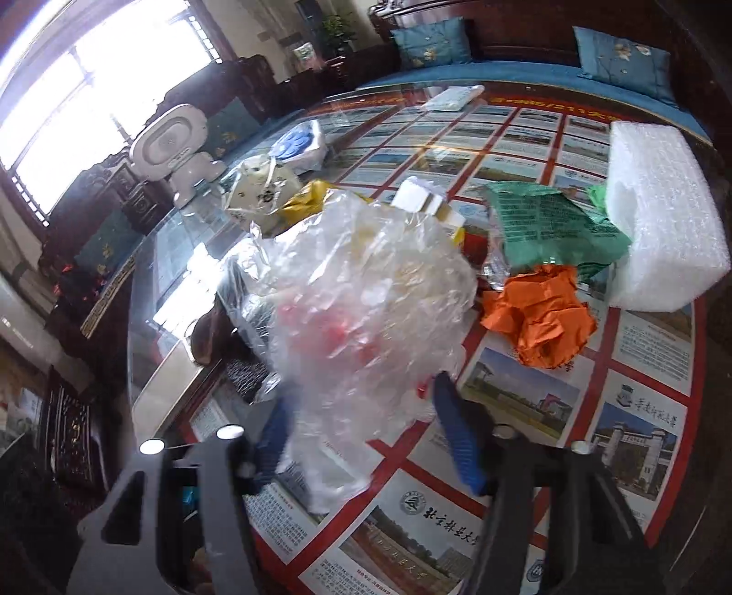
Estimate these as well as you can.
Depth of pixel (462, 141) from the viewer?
12.1 in

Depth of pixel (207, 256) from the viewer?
14.9 in

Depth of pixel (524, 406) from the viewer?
4.9 in

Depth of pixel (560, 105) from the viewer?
12.0 in

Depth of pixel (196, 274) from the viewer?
14.1 in

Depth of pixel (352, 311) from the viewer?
3.9 in

